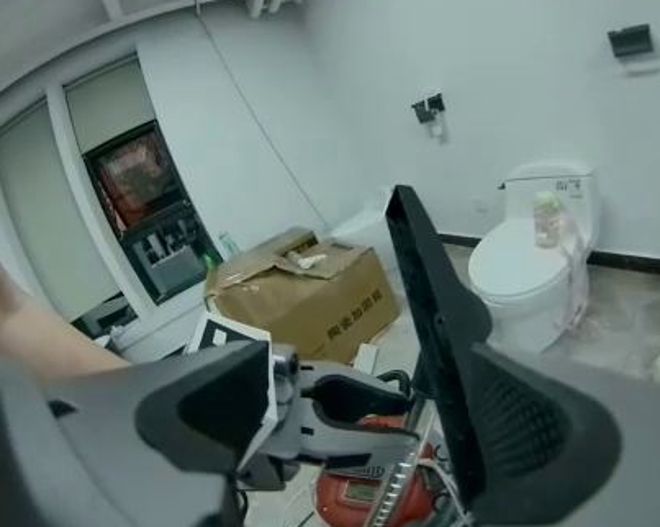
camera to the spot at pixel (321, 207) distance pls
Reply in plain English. 7.4 feet, roughly.
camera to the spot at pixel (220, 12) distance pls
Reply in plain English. 4.8 feet, roughly.
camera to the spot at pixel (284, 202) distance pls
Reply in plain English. 6.9 feet, roughly.
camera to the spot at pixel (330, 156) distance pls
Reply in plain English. 7.1 feet, roughly.
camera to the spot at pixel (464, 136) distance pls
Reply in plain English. 3.9 feet, roughly.
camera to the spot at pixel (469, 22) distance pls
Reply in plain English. 2.4 feet, roughly.
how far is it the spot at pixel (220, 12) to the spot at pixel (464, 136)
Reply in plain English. That's roughly 7.7 feet.
